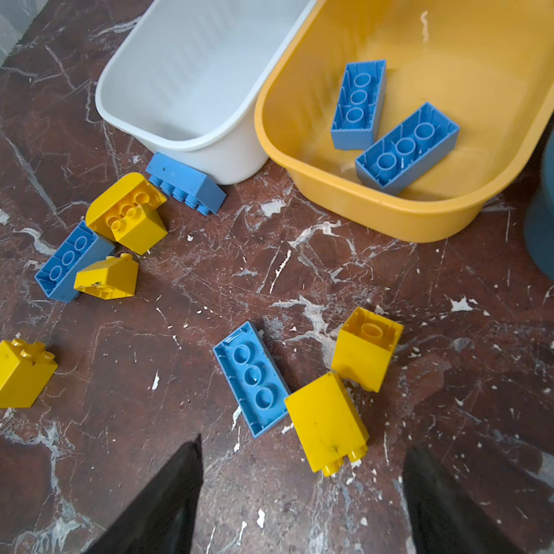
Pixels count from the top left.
In standard pixel coordinates, does the blue lego at 243,356 have a larger x-coordinate than the toppled yellow block at 108,280?
Yes.
Which half of the photo, left or right, would you crop off to get rid of the part of the white tub at 188,70?
Left.
If I tell you to grab whichever is farther right in the image, which do you take, the yellow lego at 332,433 or the toppled yellow block at 108,280?
The yellow lego.
Shifting my gaze from the yellow lego at 332,433 to the blue lego at 243,356 in this shot, do my eyes move left or right?
Left.
